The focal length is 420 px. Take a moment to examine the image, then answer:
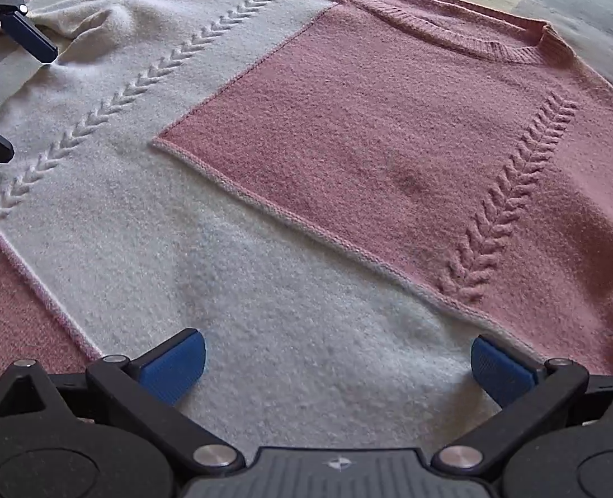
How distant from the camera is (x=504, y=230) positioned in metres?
0.180

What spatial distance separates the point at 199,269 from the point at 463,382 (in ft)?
0.386

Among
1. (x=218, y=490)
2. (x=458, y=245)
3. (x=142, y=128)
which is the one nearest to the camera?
(x=218, y=490)

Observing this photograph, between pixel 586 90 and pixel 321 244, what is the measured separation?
23.9cm

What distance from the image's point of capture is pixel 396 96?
0.234 metres

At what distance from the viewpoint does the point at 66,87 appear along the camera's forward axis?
0.242m

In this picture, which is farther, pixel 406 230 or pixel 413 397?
pixel 406 230

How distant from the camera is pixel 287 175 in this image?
20.0 cm

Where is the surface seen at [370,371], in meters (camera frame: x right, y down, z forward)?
(0.024, 0.046, 0.152)

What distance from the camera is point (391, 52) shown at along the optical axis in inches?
10.22

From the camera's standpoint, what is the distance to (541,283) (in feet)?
0.546

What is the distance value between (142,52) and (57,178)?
11.9cm

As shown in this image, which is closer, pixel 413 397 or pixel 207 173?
pixel 413 397

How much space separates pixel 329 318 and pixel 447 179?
94 millimetres

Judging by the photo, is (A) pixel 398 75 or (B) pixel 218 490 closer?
(B) pixel 218 490

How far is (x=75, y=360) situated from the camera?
152mm

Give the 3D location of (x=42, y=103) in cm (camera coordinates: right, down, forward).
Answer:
(-18.6, -9.8, 23.5)

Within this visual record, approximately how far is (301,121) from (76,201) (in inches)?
5.09

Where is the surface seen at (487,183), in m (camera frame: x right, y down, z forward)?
(0.092, -0.033, 0.196)

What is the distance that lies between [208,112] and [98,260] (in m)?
0.104

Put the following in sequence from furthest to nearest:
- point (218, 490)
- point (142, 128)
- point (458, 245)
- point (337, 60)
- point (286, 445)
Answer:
point (337, 60)
point (142, 128)
point (458, 245)
point (286, 445)
point (218, 490)

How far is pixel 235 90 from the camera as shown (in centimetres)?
23.5

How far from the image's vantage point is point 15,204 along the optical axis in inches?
7.63
